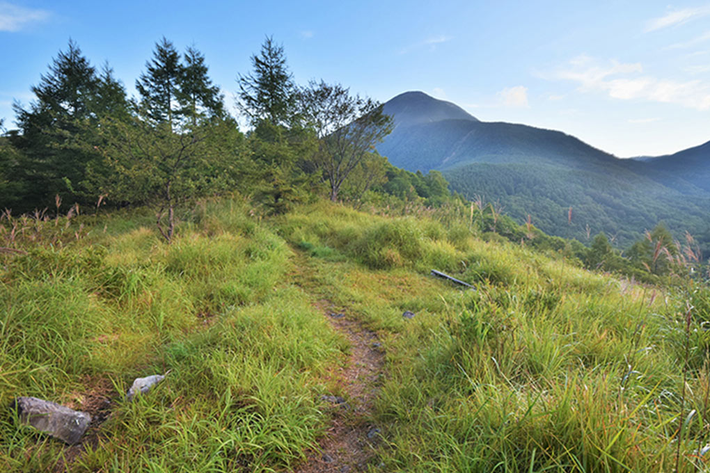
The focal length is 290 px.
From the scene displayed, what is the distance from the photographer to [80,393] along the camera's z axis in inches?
87.9

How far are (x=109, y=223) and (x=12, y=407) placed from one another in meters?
11.0

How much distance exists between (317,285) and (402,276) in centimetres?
170

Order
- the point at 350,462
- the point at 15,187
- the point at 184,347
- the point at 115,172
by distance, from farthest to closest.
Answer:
the point at 15,187, the point at 115,172, the point at 184,347, the point at 350,462

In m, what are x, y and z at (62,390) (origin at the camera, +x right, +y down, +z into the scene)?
(-2.20, 1.16, 2.18)

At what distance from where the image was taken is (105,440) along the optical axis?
6.08 feet

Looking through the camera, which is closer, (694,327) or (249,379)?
(249,379)

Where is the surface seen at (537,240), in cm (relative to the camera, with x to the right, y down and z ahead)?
(1543, 32, 2447)

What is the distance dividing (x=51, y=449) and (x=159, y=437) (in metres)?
0.61

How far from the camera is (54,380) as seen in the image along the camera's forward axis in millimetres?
2203

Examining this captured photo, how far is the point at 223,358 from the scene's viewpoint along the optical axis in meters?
2.39

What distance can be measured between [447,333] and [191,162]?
659 cm

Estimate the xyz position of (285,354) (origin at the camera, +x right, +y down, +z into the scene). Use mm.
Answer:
(-627, 1068, 2613)

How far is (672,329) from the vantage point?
282 cm

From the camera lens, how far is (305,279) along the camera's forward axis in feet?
17.4

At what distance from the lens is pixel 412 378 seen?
7.75 feet

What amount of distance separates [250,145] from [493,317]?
46.3ft

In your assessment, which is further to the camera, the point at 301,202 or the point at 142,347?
the point at 301,202

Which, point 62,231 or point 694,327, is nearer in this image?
point 694,327

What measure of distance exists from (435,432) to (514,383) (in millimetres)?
751

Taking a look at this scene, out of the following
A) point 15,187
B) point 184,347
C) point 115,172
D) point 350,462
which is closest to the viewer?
point 350,462

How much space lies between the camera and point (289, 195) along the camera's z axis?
10.4 meters

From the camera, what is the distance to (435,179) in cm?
5972
